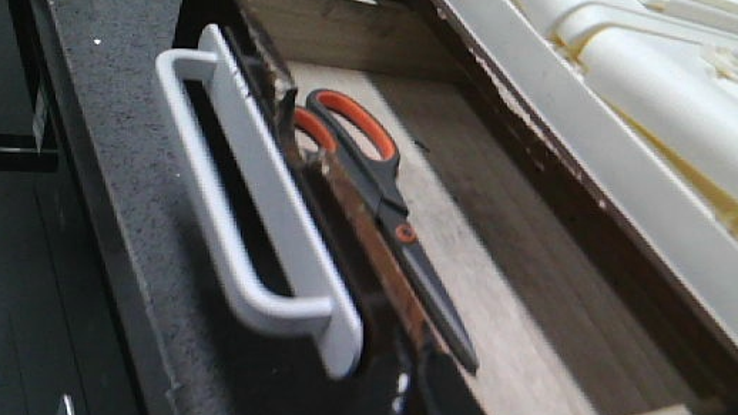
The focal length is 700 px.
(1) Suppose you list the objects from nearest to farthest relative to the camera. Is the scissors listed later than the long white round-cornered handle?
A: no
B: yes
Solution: B
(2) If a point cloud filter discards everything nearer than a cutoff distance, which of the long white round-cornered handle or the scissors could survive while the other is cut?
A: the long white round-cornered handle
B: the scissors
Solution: B
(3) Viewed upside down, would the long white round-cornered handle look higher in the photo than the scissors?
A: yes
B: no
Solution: A
